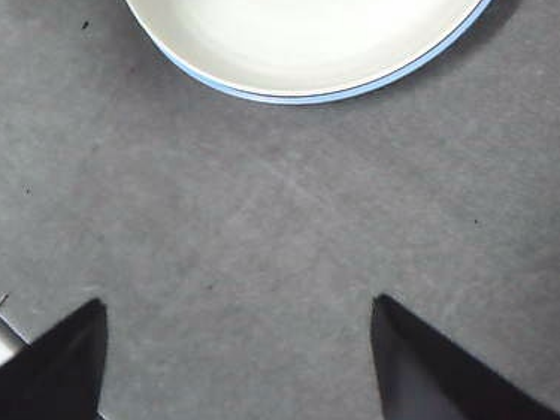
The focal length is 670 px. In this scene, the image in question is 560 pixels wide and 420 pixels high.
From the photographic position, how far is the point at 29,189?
0.363 meters

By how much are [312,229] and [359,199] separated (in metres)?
0.026

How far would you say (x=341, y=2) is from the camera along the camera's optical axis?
0.333m

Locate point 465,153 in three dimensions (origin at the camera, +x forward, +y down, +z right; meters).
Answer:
(0.314, -0.026, 0.085)

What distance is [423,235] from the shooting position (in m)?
0.312

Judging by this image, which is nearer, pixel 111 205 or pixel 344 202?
pixel 344 202

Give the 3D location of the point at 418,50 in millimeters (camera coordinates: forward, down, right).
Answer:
(306, -73, 63)

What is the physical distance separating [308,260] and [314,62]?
0.317 ft

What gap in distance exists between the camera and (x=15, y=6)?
0.387 metres

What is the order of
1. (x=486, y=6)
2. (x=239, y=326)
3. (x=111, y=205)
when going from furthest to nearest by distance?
(x=111, y=205), (x=239, y=326), (x=486, y=6)

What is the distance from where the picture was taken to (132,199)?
1.142 ft

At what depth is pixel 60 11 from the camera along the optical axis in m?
0.379

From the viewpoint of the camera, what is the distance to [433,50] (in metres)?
0.308

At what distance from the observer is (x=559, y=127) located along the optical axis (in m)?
0.307

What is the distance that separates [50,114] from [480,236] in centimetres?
23.5

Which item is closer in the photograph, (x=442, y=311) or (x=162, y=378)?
(x=442, y=311)

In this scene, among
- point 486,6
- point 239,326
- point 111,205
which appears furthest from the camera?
point 111,205

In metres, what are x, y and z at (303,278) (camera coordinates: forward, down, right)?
(0.321, 0.032, 0.011)

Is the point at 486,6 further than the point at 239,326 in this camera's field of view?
No

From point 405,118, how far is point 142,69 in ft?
0.473

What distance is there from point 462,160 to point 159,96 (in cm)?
15.9

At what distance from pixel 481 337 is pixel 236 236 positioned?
0.119 meters

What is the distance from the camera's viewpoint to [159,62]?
0.360 m
